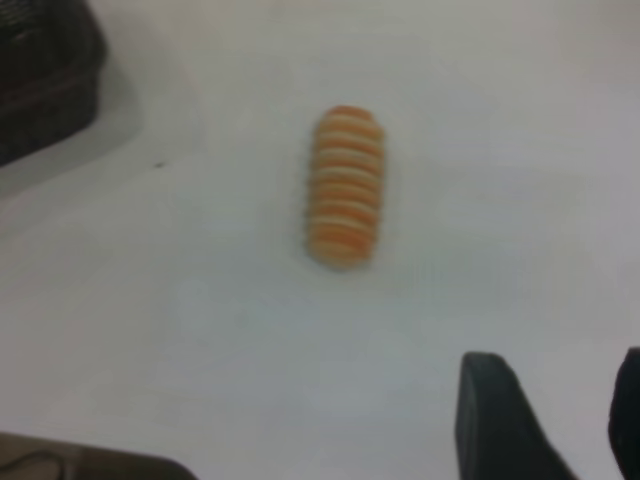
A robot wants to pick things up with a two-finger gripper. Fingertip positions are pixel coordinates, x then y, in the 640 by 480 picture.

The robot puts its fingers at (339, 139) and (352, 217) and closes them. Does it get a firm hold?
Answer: No

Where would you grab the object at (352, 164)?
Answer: [[296, 185], [394, 193]]

